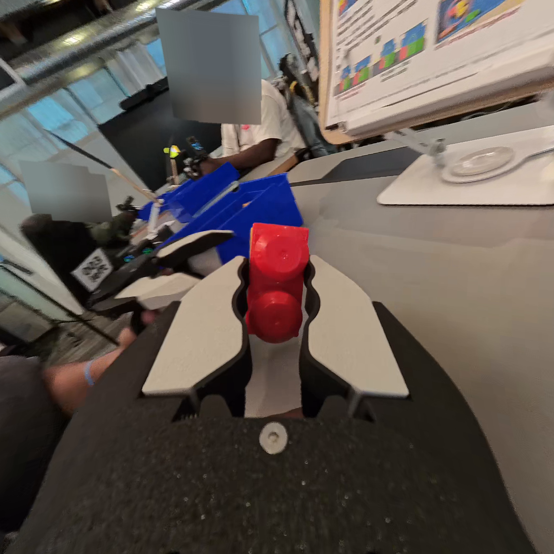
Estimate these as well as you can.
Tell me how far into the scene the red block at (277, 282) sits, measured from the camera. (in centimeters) roughly 12.0 centimeters
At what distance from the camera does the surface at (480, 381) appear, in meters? roughly 0.155 meters
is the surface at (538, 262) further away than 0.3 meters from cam no
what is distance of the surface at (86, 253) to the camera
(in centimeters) roughly 23.9 centimeters
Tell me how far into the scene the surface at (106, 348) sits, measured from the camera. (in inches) roughly 95.9 inches
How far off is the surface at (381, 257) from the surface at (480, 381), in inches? roughly 6.4 inches
